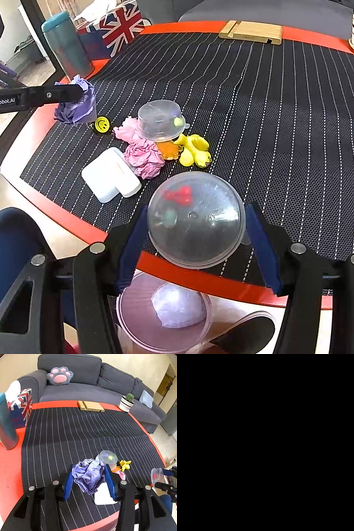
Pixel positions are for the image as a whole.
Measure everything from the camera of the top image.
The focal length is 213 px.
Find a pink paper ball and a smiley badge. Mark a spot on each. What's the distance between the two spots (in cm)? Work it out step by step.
Pink paper ball: at (144, 157), depth ≈ 20.2 cm
Smiley badge: at (101, 124), depth ≈ 26.8 cm
Difference across the image ≈ 9.2 cm
Depth difference = 26.8 − 20.2 = 6.6 cm
Straight-line distance = √(difference across the image² + depth difference²) = √(9.2² + 6.6²) = 11.3 cm
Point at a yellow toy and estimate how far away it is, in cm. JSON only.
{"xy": [194, 148], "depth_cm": 21.5}
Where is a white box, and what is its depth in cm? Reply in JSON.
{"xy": [109, 174], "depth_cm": 21.2}
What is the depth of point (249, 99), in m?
0.264
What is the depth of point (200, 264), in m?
0.103
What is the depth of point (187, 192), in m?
0.122
